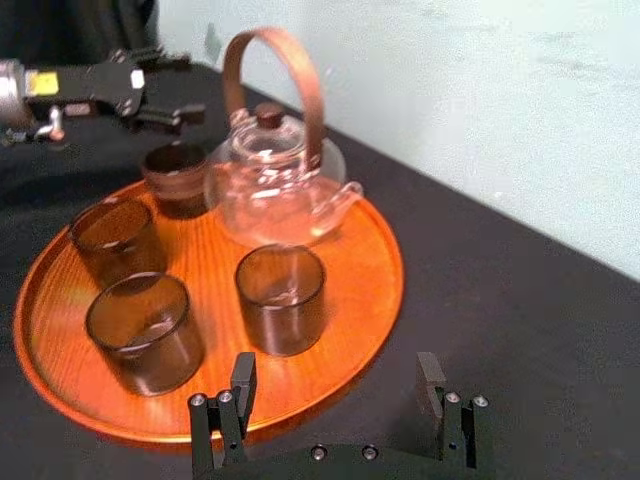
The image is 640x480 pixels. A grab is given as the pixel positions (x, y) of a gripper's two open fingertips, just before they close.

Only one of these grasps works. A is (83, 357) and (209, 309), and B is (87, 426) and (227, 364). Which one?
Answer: A

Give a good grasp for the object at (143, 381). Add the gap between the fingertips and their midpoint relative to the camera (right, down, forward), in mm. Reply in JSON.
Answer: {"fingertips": [[84, 364], [208, 306]], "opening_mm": 86, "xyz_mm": [-120, 61, 272]}

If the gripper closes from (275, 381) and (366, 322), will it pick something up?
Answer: No

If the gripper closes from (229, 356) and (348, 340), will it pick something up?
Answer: No

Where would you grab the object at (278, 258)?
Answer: [[225, 305], [338, 294]]

